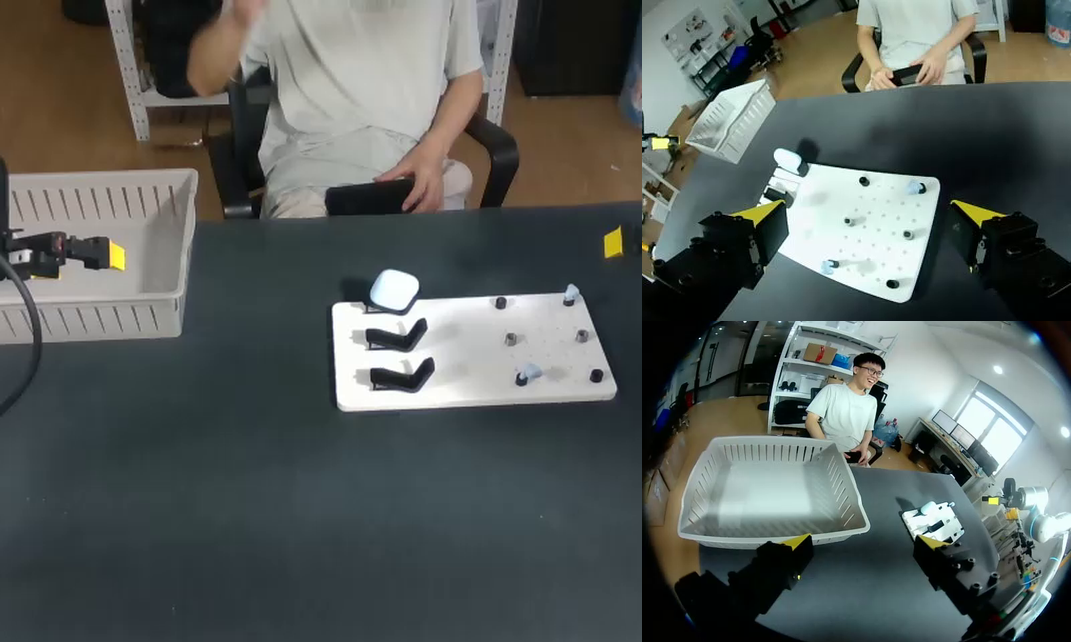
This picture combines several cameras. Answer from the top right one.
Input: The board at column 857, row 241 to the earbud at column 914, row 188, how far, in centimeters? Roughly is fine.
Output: approximately 10 centimeters
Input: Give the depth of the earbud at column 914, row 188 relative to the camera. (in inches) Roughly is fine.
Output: approximately 11 inches
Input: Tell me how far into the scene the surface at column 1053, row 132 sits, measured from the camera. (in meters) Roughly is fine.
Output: approximately 0.22 meters
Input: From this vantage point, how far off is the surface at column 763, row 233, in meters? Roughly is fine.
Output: approximately 0.09 meters
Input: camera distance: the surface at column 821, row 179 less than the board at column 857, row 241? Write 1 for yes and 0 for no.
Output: 0
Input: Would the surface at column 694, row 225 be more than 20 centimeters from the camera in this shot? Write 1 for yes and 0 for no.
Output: 1
